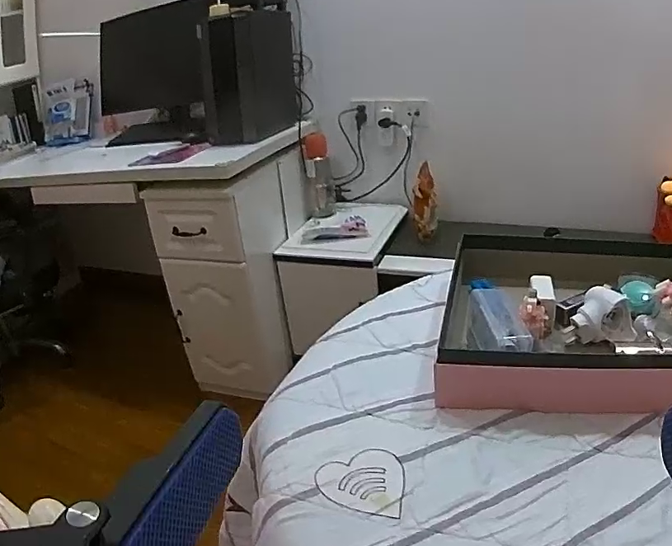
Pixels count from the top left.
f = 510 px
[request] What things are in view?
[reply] Bed, open box of small items, desk, monitor, computer tower, drawers, wall sockets, chair
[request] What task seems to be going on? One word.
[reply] Tidying
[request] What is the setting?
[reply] It is a bedroom with a desk.
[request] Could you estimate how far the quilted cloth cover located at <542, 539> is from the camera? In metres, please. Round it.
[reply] 0.28
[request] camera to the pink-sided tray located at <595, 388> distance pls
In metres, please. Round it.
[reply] 0.36
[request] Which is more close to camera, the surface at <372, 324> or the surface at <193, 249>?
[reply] surface at <372, 324>
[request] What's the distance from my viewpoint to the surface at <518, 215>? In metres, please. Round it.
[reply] 1.53
